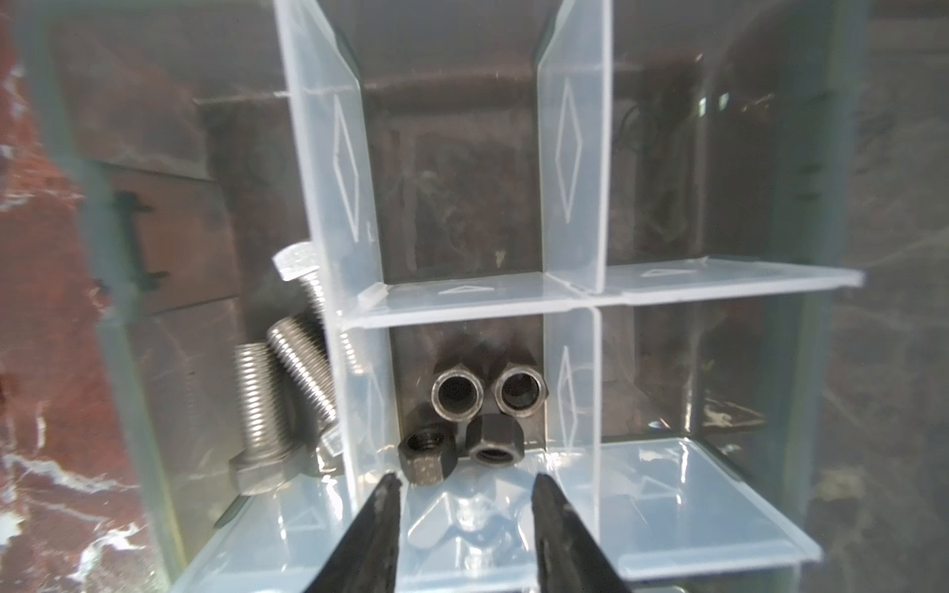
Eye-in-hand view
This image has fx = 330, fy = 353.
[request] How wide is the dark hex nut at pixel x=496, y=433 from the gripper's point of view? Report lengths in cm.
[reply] about 2.3 cm
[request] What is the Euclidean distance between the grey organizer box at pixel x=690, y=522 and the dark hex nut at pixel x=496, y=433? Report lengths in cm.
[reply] about 6.6 cm
